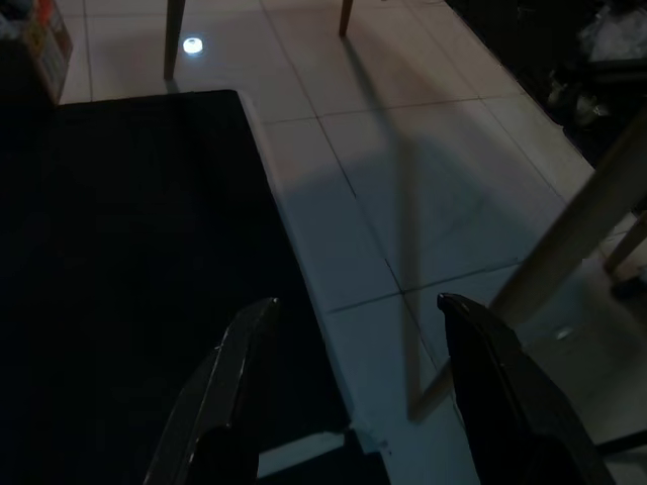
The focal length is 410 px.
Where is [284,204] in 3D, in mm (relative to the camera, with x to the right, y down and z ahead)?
(-87, -74, 913)

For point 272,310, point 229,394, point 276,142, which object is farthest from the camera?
point 276,142

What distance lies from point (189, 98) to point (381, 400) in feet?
2.81

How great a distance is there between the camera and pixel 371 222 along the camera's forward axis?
0.92 meters

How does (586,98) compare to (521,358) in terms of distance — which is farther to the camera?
(586,98)

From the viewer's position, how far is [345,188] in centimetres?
96.6

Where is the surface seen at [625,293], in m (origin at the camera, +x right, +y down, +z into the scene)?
(0.684, 0.127, 0.926)

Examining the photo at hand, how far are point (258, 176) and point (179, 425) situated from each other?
35.62 inches

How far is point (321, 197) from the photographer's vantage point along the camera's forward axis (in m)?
0.94

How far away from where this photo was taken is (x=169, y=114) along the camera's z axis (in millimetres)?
1010

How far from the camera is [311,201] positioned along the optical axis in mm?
930

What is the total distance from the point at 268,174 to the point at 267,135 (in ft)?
0.42

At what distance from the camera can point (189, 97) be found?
1.06 metres

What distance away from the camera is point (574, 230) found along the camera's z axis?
0.36 meters

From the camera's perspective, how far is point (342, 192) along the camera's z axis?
3.145 feet

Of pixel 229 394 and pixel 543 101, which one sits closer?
pixel 229 394

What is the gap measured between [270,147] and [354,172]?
0.21m

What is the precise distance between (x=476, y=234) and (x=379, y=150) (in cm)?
32.4

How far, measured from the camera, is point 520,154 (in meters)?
1.14

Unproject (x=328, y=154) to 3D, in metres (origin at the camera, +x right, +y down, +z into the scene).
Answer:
(0.011, -0.209, 1.022)

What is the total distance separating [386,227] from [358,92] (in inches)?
18.89

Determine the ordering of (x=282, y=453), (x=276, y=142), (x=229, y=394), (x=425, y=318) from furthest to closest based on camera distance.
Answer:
(x=276, y=142) → (x=425, y=318) → (x=282, y=453) → (x=229, y=394)

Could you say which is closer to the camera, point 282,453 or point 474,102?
point 282,453
